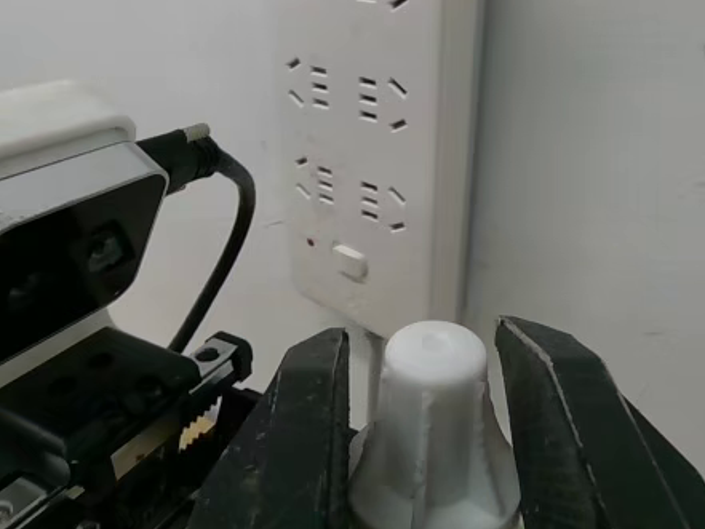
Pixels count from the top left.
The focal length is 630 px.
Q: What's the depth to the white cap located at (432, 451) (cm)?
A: Depth: 8.3 cm.
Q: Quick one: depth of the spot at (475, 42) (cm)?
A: Somewhere near 21.5 cm.
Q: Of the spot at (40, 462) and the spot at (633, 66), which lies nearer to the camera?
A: The spot at (40, 462) is nearer the lens.
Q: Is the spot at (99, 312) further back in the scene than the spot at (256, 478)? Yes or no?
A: Yes.
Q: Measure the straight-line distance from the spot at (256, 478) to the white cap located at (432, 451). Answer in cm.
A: Just about 2.8 cm.
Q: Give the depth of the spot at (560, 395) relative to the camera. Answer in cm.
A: 7.3 cm or so.
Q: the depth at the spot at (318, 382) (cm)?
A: I'd say 7.8 cm.
